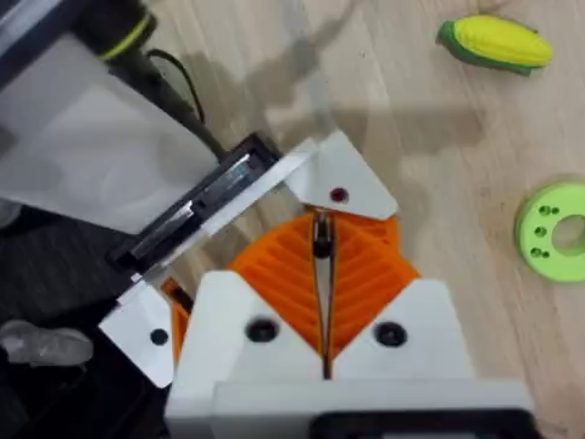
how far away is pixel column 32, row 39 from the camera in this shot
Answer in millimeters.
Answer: The depth is 113 millimeters.
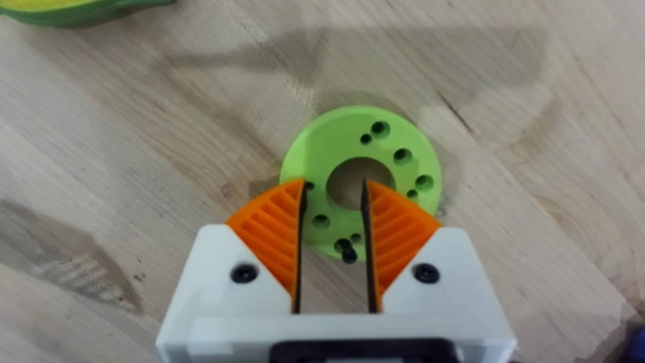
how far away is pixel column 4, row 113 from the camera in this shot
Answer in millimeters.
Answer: The depth is 204 millimeters.
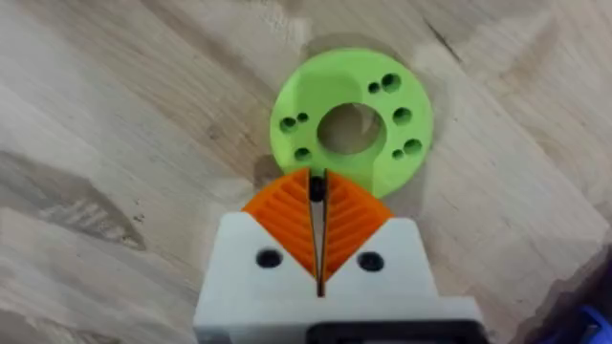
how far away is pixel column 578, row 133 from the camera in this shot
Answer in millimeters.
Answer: The depth is 212 millimeters.
